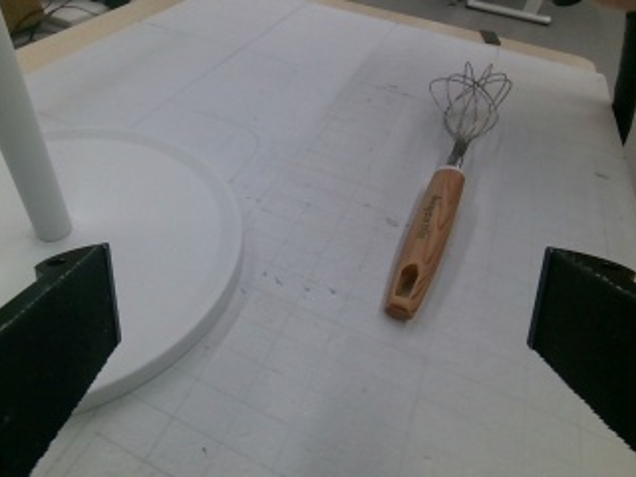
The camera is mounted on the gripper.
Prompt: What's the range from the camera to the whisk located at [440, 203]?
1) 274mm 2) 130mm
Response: 1

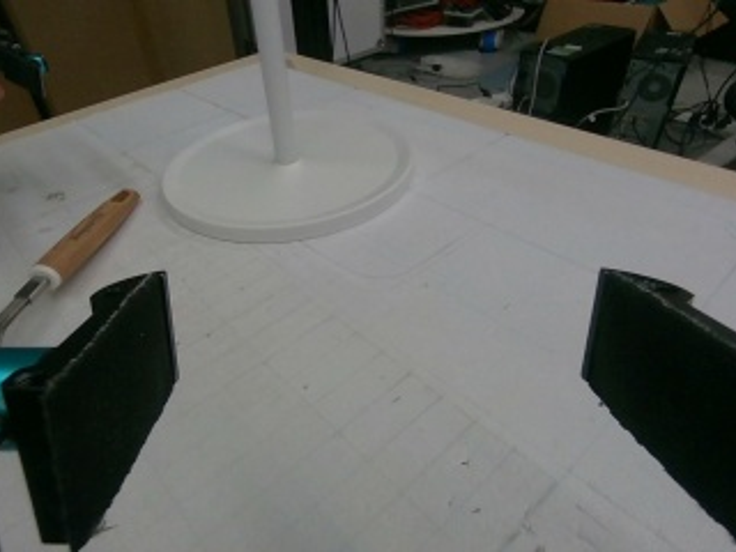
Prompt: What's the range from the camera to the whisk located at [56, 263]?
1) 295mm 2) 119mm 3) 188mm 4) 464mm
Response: 1

